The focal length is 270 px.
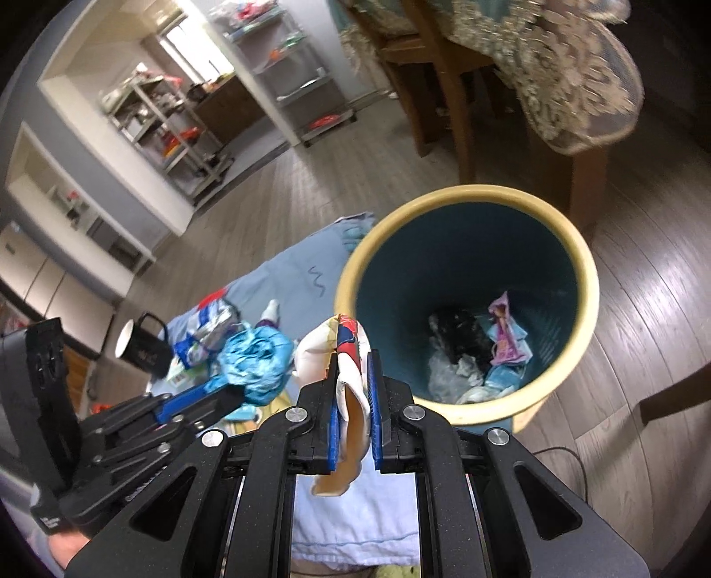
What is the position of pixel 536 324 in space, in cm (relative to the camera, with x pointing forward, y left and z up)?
(36.4, -28.5, -4.9)

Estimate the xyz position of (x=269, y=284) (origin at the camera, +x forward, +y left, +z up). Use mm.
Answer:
(411, 135, 14)

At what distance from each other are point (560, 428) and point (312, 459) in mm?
440

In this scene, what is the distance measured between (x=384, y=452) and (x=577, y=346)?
7.04 inches

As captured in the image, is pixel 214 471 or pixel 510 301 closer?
pixel 214 471

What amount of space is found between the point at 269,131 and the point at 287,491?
2.829 meters

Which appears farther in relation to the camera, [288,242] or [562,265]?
[288,242]

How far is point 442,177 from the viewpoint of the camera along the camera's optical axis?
72.6cm

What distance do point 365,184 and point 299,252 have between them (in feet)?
1.916

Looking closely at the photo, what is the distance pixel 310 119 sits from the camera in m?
1.352

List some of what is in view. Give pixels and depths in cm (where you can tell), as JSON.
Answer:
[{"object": "flattened red-and-white wrapper", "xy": [347, 356], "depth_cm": 11.0}, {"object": "pink-and-purple wrapper", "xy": [507, 334], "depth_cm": 38.6}, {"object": "wooden floor", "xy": [645, 311]}, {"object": "wad", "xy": [256, 360], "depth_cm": 14.8}]

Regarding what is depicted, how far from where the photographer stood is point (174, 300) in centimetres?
120.9

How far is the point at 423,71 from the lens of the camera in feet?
2.097

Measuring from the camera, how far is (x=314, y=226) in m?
0.885

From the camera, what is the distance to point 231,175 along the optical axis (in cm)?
194.6

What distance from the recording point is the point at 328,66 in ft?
3.817

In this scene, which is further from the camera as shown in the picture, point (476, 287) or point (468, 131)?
point (468, 131)

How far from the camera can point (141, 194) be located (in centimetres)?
145.8
